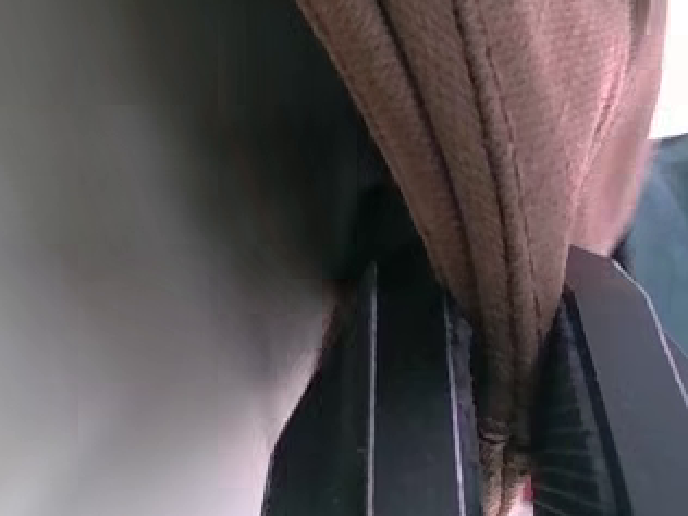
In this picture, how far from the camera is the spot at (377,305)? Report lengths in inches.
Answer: 2.8
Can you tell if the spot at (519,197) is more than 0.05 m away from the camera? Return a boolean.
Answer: True
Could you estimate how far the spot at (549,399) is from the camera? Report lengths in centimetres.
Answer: 7.2
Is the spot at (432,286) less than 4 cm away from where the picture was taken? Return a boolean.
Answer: False
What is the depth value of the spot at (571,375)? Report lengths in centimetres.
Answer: 6.8
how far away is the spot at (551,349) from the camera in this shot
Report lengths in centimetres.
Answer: 7.2
